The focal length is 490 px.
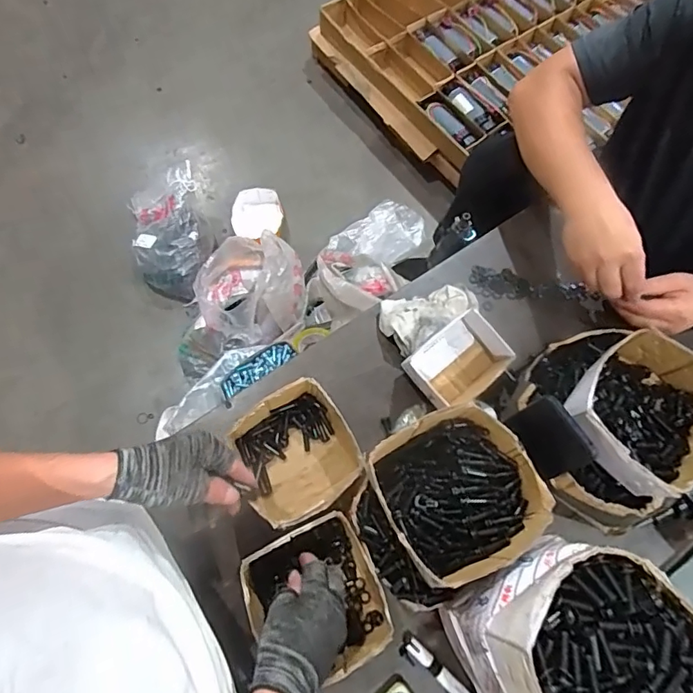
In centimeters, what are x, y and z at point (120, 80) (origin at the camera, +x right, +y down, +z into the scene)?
(-83.8, -98.7, 164.9)

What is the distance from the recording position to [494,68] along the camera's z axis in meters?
1.53

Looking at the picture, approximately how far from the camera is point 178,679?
0.40 meters

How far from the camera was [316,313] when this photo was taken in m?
1.35

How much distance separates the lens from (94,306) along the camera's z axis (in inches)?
57.07

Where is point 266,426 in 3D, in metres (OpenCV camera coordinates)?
(-0.113, 0.102, 0.676)

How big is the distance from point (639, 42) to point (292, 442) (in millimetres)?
763

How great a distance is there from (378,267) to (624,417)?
0.51 meters

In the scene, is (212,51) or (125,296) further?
(212,51)

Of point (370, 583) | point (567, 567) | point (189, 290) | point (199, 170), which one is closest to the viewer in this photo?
point (567, 567)

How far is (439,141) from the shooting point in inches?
59.65

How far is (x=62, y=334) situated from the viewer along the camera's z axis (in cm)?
143.9

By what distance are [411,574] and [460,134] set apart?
1315mm

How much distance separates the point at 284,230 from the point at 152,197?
0.41 metres

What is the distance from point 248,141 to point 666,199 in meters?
1.33

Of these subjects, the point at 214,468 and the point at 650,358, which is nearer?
the point at 214,468

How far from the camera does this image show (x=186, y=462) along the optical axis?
47.9cm

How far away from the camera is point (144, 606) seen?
1.349ft

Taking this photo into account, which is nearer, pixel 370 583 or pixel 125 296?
pixel 370 583

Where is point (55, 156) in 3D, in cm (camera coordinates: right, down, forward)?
(-100.1, -65.7, 154.7)

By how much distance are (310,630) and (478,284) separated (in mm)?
523

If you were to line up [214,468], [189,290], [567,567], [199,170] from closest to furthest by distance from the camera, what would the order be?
[567,567] → [214,468] → [189,290] → [199,170]

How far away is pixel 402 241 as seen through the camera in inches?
55.36
